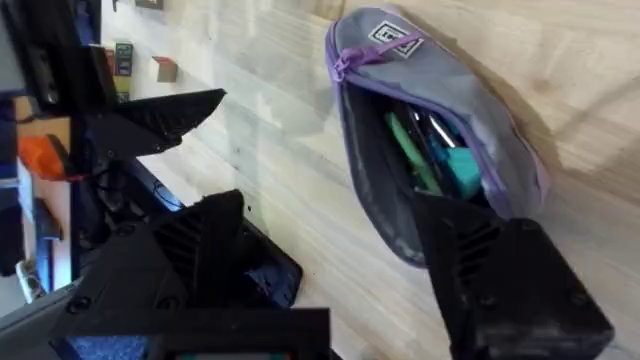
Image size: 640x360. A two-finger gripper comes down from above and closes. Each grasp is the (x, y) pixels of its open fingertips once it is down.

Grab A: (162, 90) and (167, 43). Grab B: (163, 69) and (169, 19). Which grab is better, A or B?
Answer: A

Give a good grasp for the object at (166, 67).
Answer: [[164, 85], [170, 52]]

